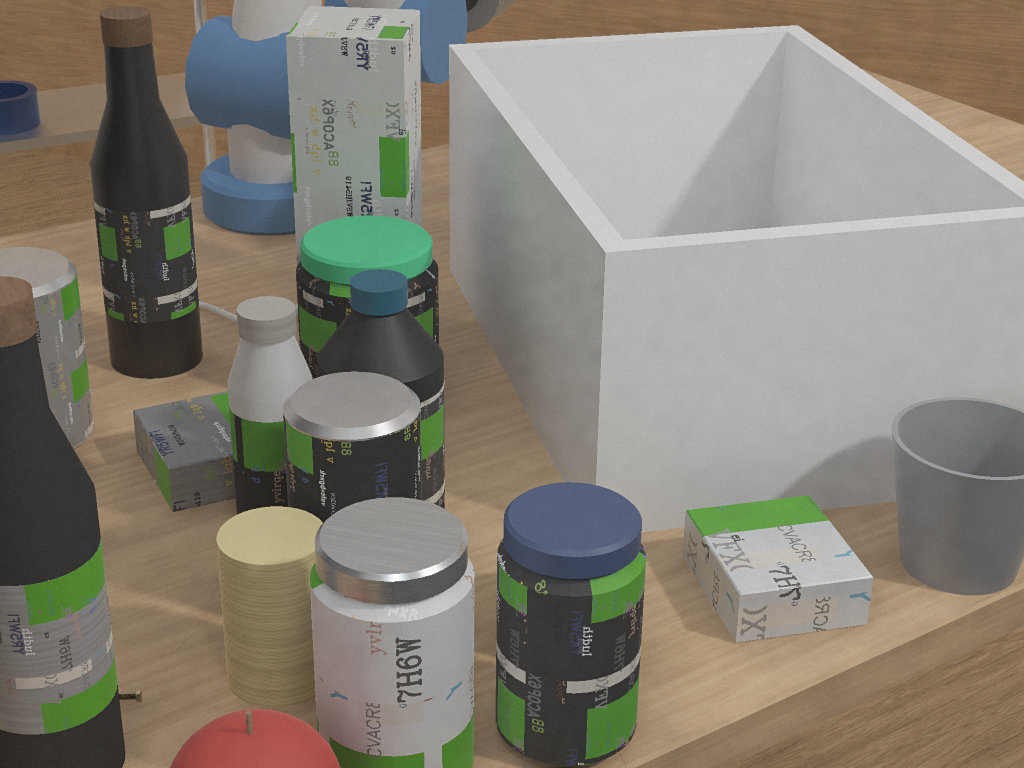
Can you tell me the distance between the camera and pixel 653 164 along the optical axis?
124.9 centimetres

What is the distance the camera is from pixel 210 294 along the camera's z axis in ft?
3.99

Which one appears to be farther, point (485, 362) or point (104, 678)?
point (485, 362)

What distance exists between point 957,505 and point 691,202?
46.6cm

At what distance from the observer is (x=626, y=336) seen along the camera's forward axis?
0.88 meters

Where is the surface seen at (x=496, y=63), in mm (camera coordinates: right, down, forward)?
(-11, -223, 1185)

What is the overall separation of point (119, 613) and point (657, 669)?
0.27 metres

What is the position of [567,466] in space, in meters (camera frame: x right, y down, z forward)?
(0.032, 0.047, 0.976)

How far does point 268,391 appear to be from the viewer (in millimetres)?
873

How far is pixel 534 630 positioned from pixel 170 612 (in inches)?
9.07

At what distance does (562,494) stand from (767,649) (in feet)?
0.54

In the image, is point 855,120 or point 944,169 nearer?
point 944,169

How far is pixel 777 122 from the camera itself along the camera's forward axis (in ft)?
4.13

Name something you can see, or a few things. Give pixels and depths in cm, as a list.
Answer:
- bottle (143, 212): 104.6 cm

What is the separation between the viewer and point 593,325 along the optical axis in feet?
2.93

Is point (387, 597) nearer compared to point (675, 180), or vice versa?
point (387, 597)

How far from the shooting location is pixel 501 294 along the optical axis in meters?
1.10

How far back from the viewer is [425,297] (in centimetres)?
102.9
